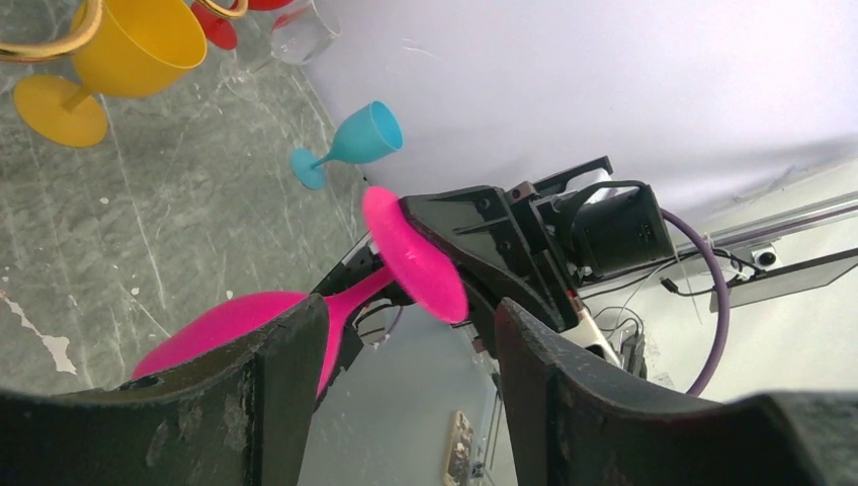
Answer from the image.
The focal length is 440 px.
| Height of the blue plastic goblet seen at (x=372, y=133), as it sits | 0.17 m. |
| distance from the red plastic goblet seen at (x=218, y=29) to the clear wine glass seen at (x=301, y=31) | 0.15 m. |
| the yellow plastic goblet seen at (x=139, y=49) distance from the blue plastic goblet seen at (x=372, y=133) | 0.33 m. |
